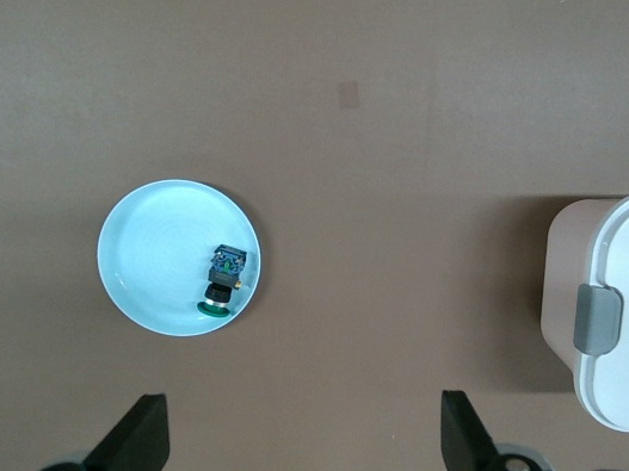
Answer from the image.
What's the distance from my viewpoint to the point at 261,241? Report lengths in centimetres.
Roughly 55.0 centimetres
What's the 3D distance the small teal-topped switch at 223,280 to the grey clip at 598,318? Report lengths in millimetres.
Roughly 378 millimetres
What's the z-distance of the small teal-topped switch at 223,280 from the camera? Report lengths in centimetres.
Roughly 52.8 centimetres
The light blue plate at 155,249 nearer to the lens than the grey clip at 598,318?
No
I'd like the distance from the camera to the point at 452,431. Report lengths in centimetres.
Roughly 13.1 centimetres
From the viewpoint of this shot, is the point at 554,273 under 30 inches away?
Yes
